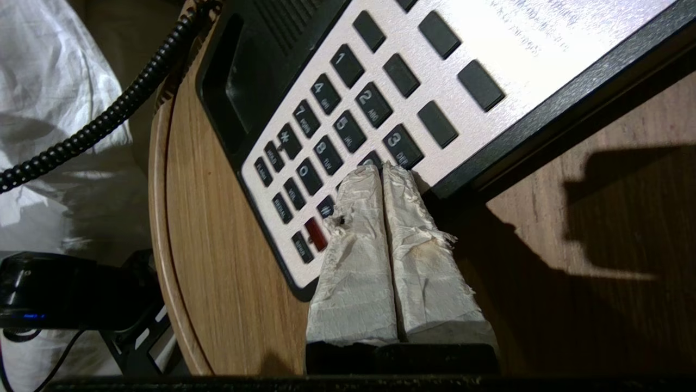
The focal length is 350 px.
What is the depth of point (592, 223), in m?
0.126
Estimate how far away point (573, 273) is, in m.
0.131
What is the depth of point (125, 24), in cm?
40.3
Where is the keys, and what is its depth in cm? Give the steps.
Location: (349, 130)
Endpoints: (339, 116), (359, 147)
Apparent span = sqrt((359 - 339)^2 + (147 - 116)^2) = 37 px
True span: about 1.6 cm
Depth = focal length * true span / apparent span = 350 * 1.6 / 37 = 15.1 cm
